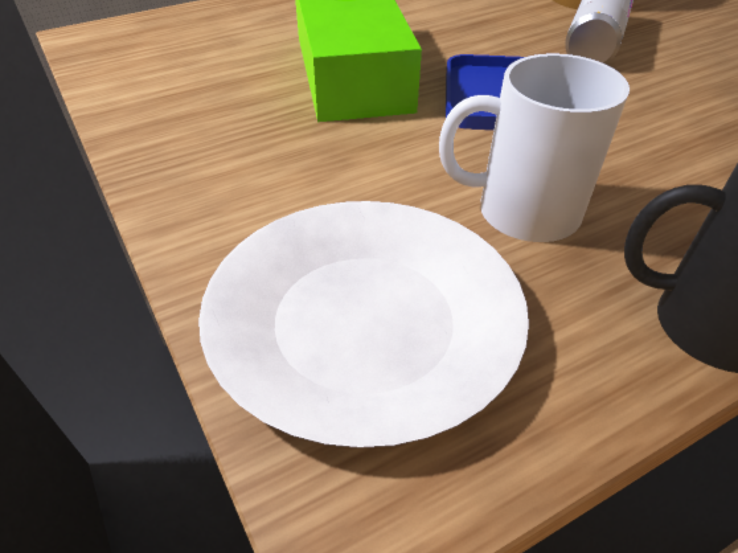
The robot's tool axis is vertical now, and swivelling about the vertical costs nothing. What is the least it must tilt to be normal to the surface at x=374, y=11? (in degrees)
0°
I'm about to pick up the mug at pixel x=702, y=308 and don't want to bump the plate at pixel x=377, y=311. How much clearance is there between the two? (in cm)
6.3 cm
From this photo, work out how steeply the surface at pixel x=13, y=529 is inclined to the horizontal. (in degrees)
90°
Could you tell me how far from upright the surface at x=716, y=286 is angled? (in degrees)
0°
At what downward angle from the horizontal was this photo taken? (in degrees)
45°
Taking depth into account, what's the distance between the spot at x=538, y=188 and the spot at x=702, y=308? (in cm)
12.4 cm
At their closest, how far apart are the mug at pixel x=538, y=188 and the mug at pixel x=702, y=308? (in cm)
5.7 cm
